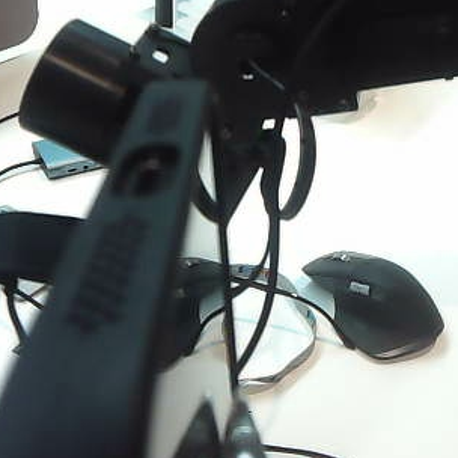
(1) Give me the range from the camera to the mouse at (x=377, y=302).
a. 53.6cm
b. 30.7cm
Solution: a
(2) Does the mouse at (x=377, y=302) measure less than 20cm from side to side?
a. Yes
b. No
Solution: a
